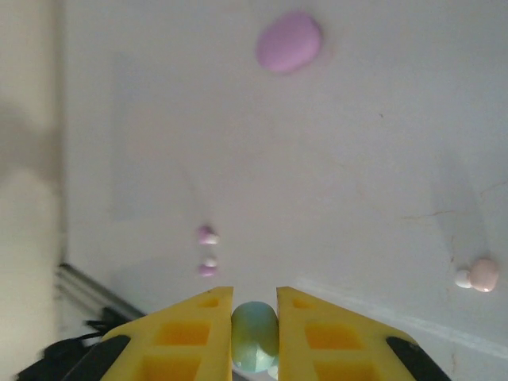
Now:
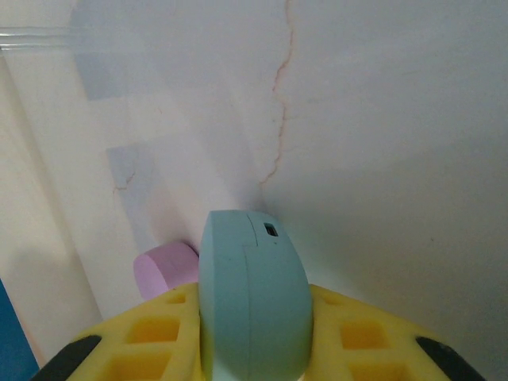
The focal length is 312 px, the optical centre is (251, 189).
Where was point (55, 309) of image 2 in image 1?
[16, 176]
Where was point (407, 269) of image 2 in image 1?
out of view
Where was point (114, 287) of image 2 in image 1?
[137, 131]
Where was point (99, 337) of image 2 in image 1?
on the gripper
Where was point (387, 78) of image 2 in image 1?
out of view
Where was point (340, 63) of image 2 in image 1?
out of view
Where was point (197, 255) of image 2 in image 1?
[318, 29]
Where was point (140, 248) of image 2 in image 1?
[231, 56]
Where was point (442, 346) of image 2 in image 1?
on the gripper
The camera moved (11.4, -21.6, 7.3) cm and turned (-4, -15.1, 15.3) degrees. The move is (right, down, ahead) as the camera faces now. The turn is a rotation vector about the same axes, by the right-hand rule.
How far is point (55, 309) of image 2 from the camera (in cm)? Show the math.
Match in image 1: (16, 176)
Lens distortion: small
With the camera's turn undone = (16, 176) rotated by (4, 15.1, -15.3) degrees = (126, 201)
Disparity in y = 201 - 309 = -108 px
Pixels from centre = 201 - 189 = 12 px
Depth = (focal length × move down - pixels from centre × move ahead) / disparity = (312 × (-21.6) - 12 × 7.3) / (-108) = (-6739.2 - 87.6) / (-108) = -6826.8 / (-108) = 63.2 cm
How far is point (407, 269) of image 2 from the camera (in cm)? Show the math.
Match in image 1: out of view, so can't triangulate
Depth by eye ≈ 7.8 cm
